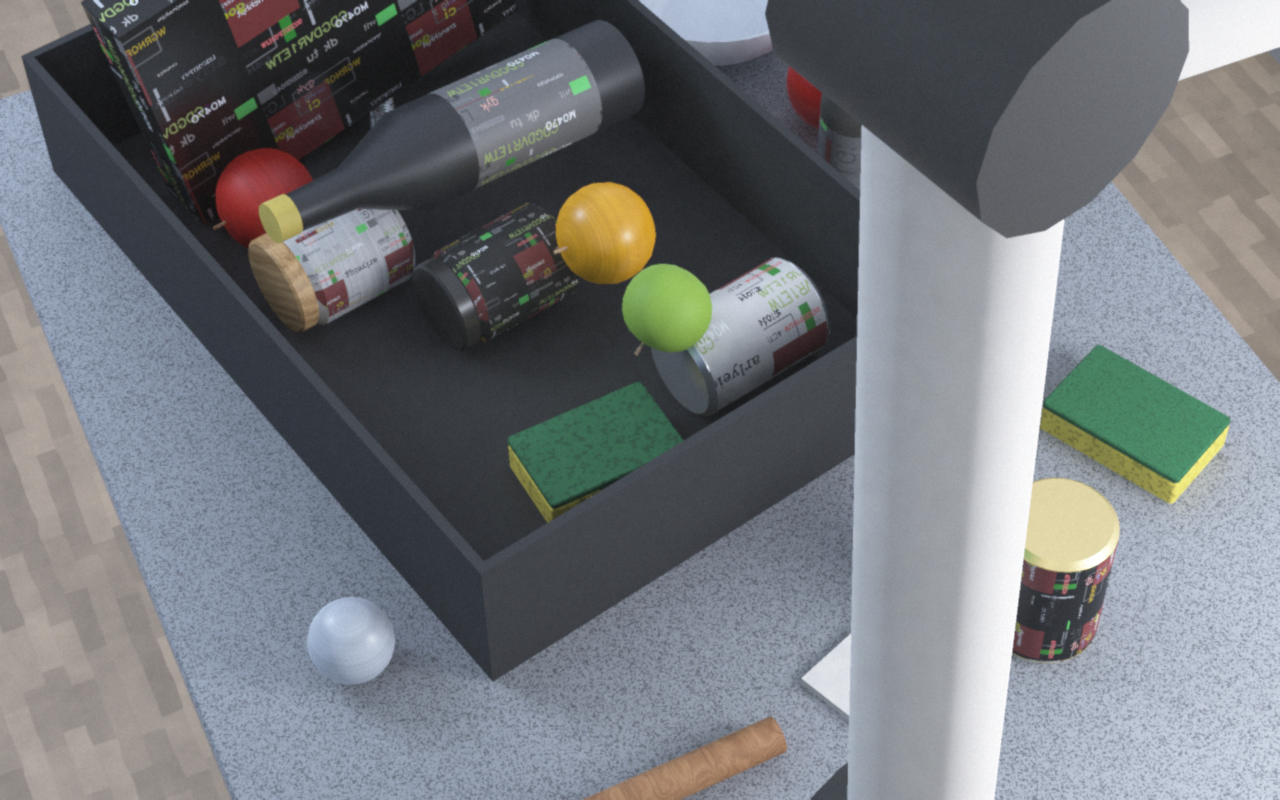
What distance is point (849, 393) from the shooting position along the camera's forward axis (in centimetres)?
162.4

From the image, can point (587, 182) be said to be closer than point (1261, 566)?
No

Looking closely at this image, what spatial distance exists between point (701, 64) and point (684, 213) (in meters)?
0.124

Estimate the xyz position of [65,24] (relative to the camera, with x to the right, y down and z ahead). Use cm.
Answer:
(-82.0, -53.6, 341.9)

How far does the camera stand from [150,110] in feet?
5.660

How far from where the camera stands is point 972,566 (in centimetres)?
104.0

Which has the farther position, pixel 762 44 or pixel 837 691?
pixel 762 44

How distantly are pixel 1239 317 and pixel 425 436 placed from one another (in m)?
1.622

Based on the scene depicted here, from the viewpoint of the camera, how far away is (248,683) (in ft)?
5.143

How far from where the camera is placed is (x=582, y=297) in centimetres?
177.9

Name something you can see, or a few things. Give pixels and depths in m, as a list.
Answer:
- sponge [1134,423]: 1.661 m
- jar [493,277]: 1.701 m

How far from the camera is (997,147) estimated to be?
2.587 ft

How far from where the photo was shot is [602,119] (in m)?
1.770

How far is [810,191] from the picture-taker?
1727 mm

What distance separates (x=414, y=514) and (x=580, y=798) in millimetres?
208

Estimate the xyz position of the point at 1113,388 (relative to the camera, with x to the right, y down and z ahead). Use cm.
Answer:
(33.2, -0.8, 168.2)

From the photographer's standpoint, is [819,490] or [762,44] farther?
[762,44]

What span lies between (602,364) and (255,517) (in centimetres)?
27.4
